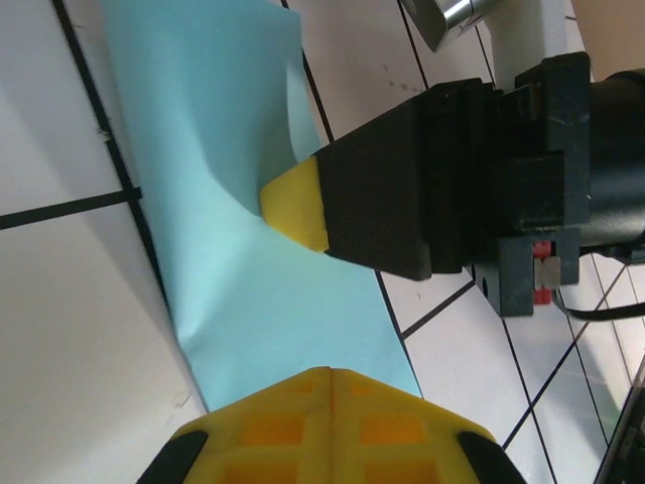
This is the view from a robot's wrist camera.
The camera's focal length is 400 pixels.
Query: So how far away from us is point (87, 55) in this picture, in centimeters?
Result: 13 cm
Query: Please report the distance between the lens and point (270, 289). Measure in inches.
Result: 6 in
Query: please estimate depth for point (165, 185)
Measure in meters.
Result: 0.14 m
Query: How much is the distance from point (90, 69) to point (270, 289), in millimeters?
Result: 100 mm
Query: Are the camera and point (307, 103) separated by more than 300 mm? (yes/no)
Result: no
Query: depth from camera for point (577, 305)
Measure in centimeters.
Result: 36 cm
